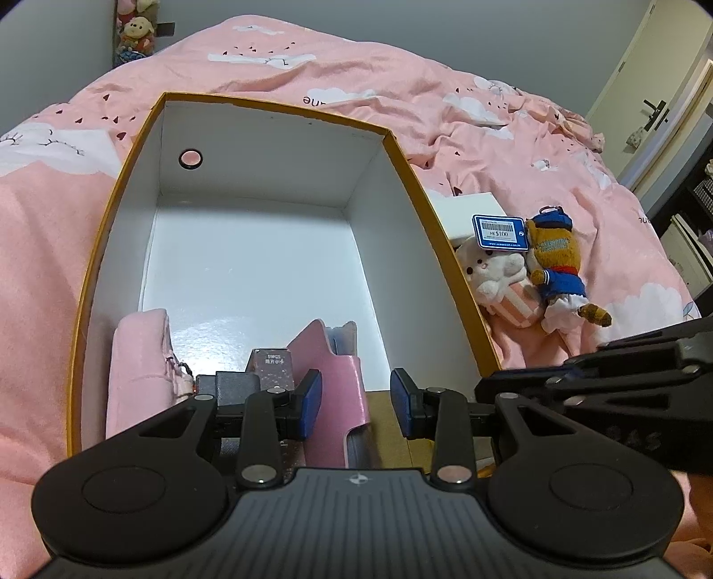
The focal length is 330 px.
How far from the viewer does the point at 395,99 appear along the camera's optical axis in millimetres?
513

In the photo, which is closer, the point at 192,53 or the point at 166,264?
the point at 166,264

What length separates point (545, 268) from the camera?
0.960 ft

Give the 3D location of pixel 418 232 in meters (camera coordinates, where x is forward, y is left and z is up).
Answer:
(0.249, -0.049, 0.052)

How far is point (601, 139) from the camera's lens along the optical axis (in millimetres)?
1097

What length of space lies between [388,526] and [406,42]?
2.160 m

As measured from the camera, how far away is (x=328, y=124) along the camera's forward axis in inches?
10.82

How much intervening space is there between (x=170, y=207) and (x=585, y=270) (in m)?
0.455

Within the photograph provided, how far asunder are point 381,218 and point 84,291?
0.250m

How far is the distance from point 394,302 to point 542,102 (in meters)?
1.200

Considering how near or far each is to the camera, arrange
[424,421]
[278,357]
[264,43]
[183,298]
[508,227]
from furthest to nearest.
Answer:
[264,43] → [508,227] → [183,298] → [278,357] → [424,421]

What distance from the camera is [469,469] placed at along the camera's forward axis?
0.060 meters

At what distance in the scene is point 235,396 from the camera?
0.144 meters

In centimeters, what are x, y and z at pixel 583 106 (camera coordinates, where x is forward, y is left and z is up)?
(169.9, -168.2, 142.8)

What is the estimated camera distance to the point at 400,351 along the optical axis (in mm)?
270

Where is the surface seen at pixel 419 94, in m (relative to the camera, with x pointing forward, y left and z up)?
(0.584, -0.132, 0.425)

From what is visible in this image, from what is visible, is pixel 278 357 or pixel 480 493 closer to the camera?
pixel 480 493

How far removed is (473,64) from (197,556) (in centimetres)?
231.3

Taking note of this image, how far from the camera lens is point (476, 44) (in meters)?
1.482

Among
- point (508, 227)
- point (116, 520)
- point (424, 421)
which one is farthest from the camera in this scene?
point (508, 227)

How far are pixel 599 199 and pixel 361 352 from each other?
1.408ft

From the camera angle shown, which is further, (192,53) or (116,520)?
(192,53)

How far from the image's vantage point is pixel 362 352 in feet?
0.922
